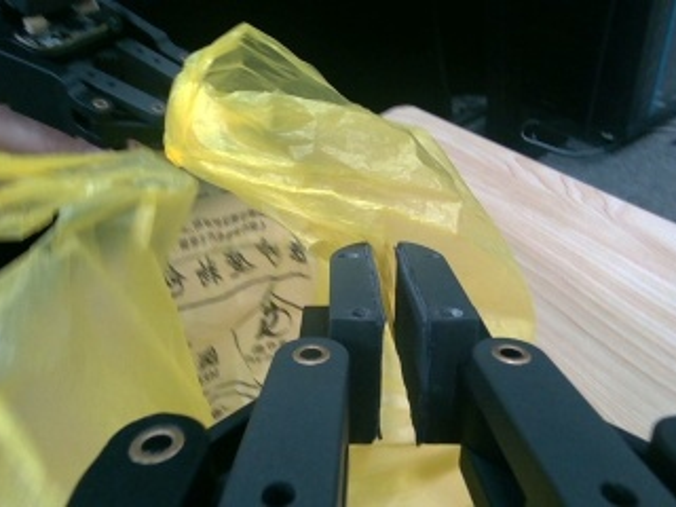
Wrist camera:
Query: Looking at this photo, what's the depth of the point at 153,125 in centimeters?
Result: approx. 19.5 cm
Query: How far is the point at 284,366 to the point at 512,349 in centimeters?
Result: approx. 3.6 cm
Query: Check whether the distance from the camera to the point at 531,85 exceeds 70 cm.
Result: yes
Query: For my depth test, please say which of the point at 284,366 and the point at 3,104 is the farther object.
Result: the point at 3,104
Query: How far into the scene is the point at 512,349, counting from the camera in centimeters?
Result: approx. 7.3 cm
